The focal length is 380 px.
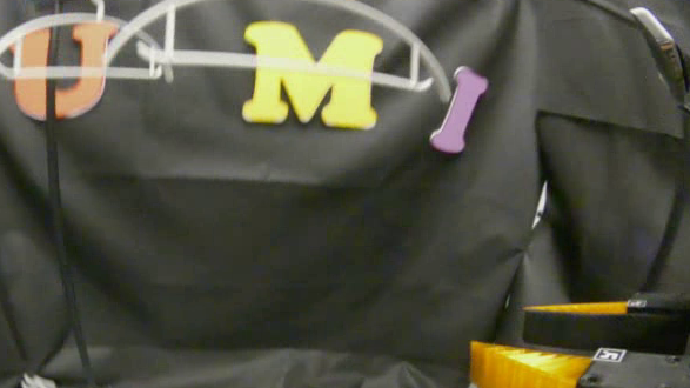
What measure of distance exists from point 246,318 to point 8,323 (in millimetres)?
756

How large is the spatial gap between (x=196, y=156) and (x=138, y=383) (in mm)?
842

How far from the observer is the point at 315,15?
860 mm

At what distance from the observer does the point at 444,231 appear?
41.99 inches

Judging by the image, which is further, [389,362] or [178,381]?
[389,362]

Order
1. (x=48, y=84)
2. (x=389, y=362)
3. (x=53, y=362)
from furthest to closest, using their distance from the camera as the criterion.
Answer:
(x=389, y=362) > (x=53, y=362) > (x=48, y=84)

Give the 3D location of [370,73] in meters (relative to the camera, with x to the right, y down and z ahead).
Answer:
(0.081, -0.343, 0.908)

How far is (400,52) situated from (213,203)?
25.65 inches

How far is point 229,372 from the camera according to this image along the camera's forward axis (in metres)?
1.023

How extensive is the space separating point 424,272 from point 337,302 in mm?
287

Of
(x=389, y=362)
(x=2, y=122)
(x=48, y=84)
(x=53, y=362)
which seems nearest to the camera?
(x=48, y=84)

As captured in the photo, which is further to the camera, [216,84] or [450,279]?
[450,279]

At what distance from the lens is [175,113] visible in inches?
32.18

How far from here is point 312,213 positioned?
95.6cm

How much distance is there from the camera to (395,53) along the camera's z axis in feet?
2.987

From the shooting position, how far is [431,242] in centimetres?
108.0

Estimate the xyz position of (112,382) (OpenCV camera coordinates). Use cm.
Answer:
(-72.0, 67.8, 88.2)

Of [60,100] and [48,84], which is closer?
[48,84]

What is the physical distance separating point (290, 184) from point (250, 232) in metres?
0.172

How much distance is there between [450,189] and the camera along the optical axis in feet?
3.426

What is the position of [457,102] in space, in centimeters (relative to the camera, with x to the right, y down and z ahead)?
(31.4, -28.3, 96.3)

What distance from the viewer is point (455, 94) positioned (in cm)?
95.7

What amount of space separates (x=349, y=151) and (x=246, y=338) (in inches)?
27.21
